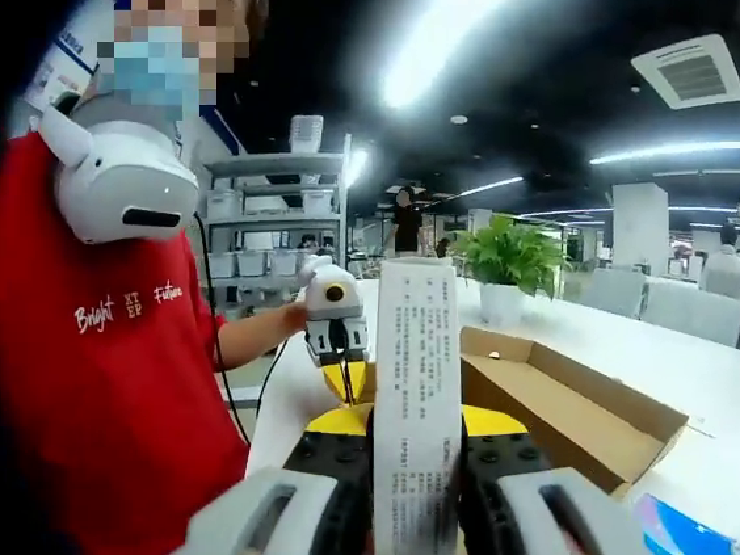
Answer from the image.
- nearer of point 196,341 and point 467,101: point 196,341
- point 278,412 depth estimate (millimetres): 357
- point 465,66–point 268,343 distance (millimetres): 2971
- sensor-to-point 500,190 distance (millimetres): 4906
